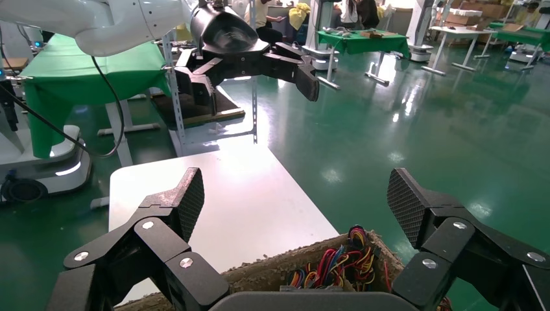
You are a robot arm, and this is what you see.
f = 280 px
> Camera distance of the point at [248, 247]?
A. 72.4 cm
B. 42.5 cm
A
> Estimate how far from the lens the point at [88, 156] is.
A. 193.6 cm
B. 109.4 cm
A
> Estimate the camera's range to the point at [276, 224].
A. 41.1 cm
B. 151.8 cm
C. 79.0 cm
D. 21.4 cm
C
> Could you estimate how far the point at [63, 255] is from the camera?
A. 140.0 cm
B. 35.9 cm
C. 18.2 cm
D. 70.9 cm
A
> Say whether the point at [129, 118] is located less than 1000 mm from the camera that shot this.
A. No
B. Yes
A
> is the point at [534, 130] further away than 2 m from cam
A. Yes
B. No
A
